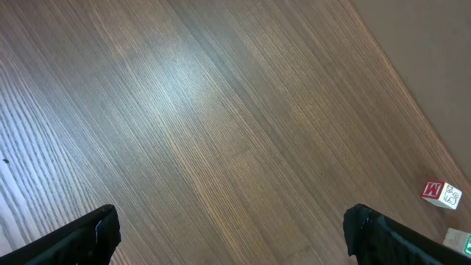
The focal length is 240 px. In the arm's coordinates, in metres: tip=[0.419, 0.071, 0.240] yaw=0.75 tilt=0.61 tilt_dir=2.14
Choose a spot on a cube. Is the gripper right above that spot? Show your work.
Cube: at (440, 193)
Going straight down, the gripper lands at: (212, 181)
Error right in the picture ≈ 0.332 m
Error up in the picture ≈ -0.016 m
Picture right, in the arm's axes = (cos(yaw), sin(yaw)) = (cos(0.75), sin(0.75)) = (0.732, 0.682)
Picture up, in the arm's axes = (-sin(yaw), cos(yaw)) = (-0.682, 0.732)
Move = error right * picture right + error up * picture up = 0.332 * (0.732, 0.682) + (-0.016) * (-0.682, 0.732) = (0.254, 0.215) m
Target = tip + move = (0.419, 0.071) + (0.254, 0.215) = (0.673, 0.286) m
Distance to move = sqrt(0.254^2 + 0.215^2) = 0.333 m
Lined up (within 0.02 m)? 0.333 >= 0.02, so no
